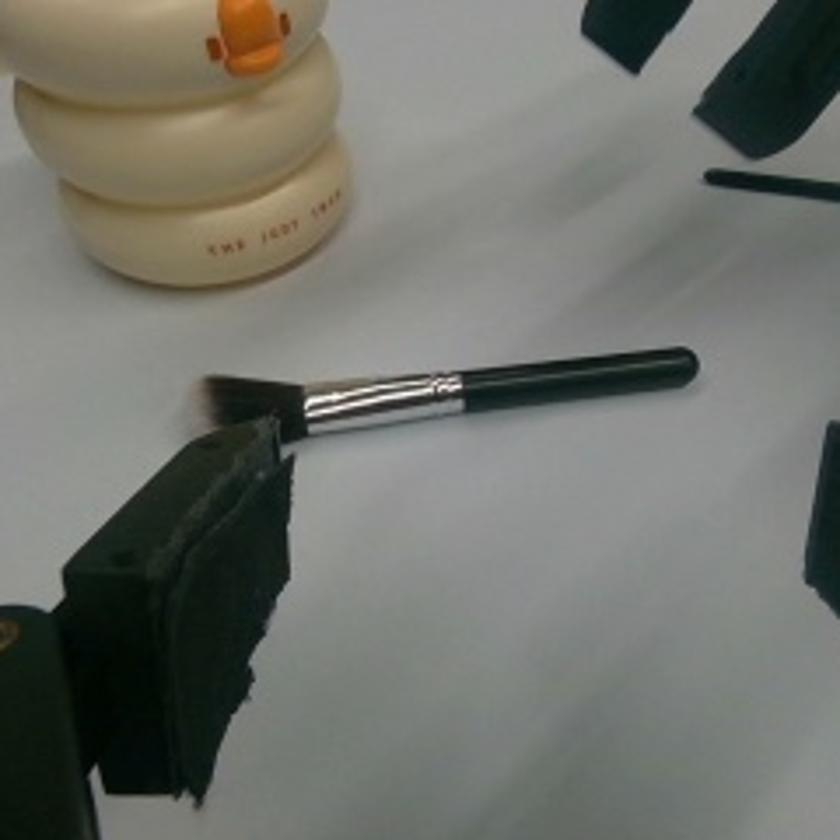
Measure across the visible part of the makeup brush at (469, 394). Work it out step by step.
Real span ≈ 14.5 cm
Opposite edges: (205, 410), (690, 381)
Span in pixels = sqrt((690 - 205)^2 + (410 - 381)^2) = 486 px
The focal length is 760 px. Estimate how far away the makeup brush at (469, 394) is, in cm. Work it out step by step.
Depth = focal length * real span / span in pixels = 760 * 14.5 / 486 = 22.7 cm
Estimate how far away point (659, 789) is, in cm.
16.5
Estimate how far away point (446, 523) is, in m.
0.207
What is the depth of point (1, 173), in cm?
31.0
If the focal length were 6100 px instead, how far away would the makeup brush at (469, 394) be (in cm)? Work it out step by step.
Depth = focal length * real span / span in pixels = 6100 * 14.5 / 486 = 182.0 cm
